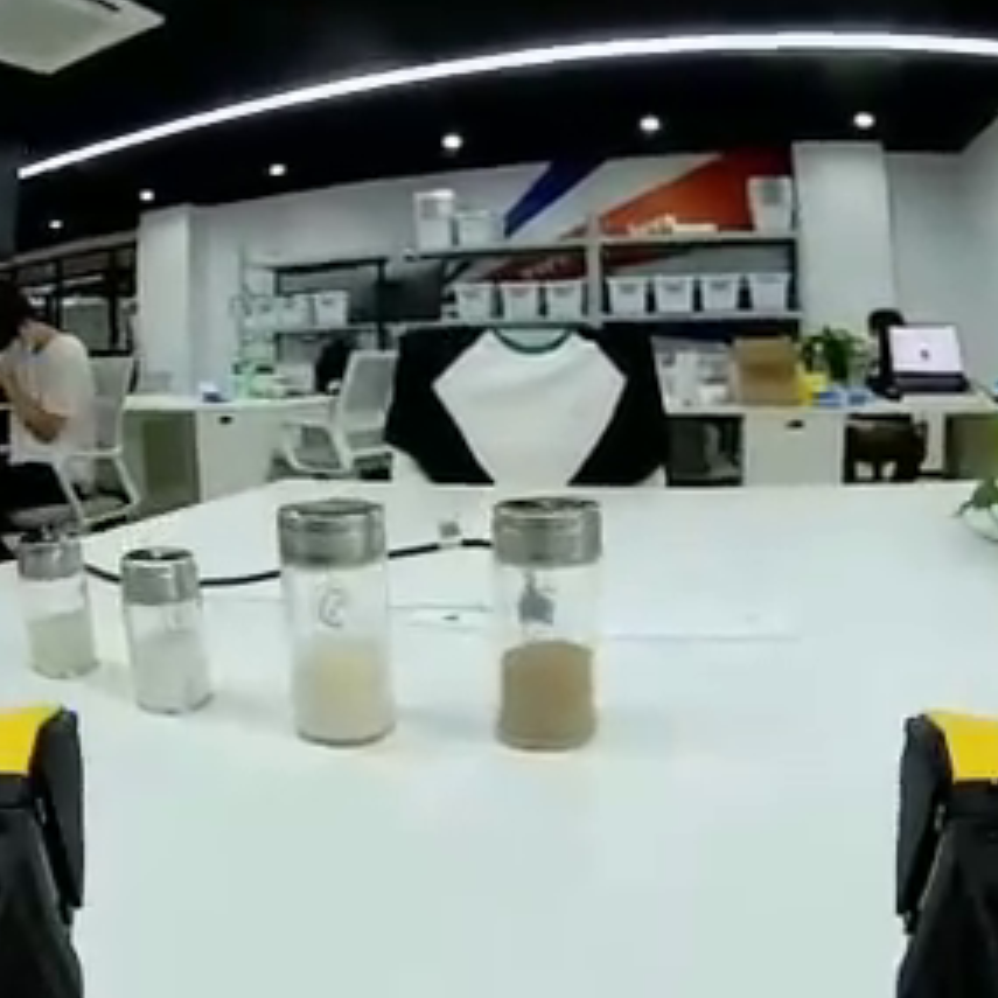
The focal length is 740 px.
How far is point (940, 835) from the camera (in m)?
0.07
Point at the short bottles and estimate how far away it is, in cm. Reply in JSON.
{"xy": [166, 628], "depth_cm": 35.5}
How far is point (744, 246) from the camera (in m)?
4.86
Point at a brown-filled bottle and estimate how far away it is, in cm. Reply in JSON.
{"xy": [548, 621], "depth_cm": 33.5}
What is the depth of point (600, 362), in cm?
126.2
